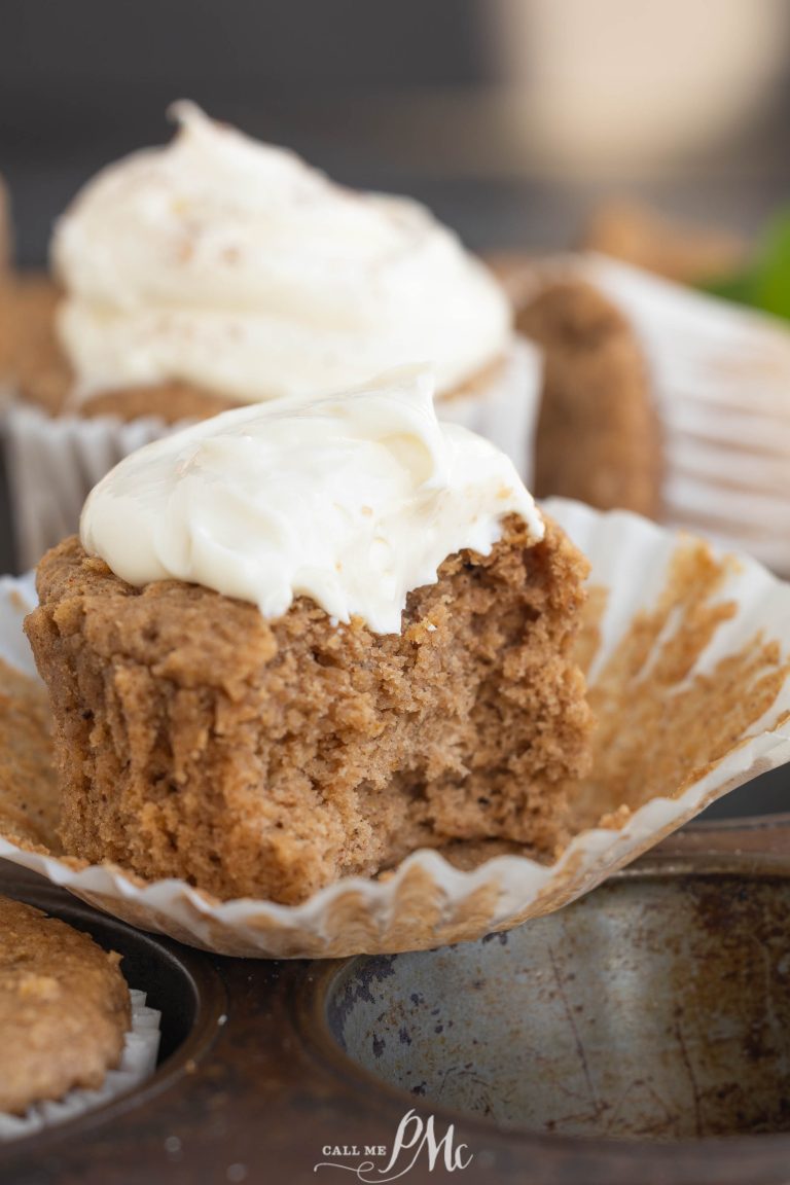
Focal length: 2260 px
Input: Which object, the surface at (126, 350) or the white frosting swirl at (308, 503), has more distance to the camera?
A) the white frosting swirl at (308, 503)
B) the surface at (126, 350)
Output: B
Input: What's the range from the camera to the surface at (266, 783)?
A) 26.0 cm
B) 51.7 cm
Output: A
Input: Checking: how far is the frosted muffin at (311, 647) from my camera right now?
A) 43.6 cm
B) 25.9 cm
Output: B
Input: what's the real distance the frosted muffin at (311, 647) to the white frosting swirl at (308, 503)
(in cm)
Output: 1.7 cm
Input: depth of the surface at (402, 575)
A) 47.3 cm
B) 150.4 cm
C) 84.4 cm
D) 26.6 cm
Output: D
